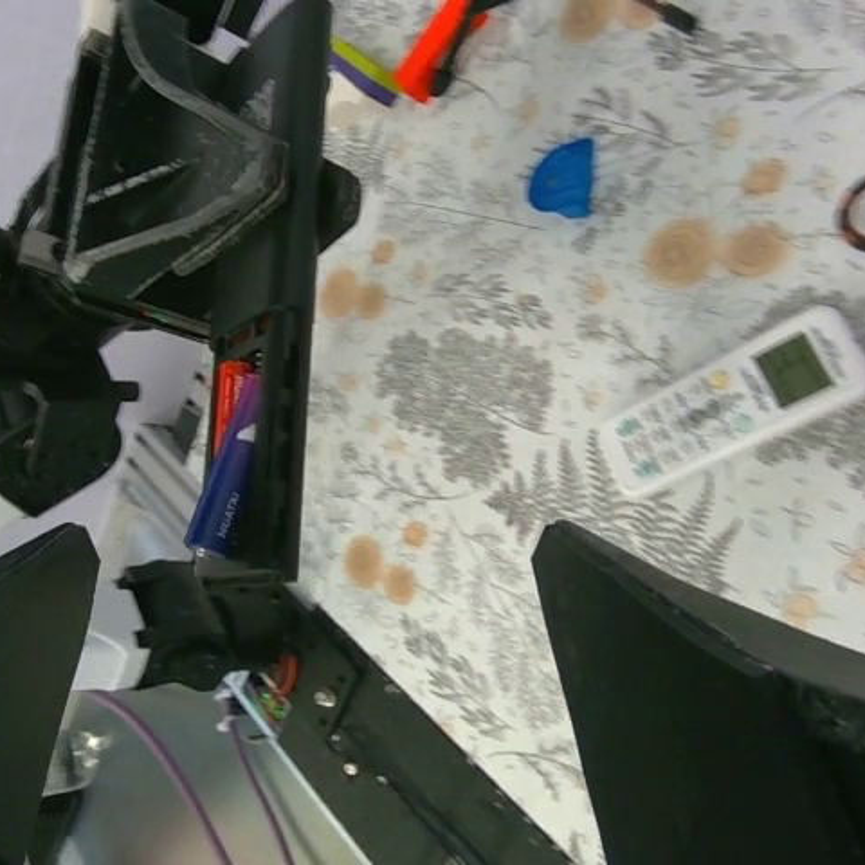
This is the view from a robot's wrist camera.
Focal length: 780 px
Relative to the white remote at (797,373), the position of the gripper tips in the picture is lower.
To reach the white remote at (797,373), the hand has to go right.
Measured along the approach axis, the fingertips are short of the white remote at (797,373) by 18.0 cm.
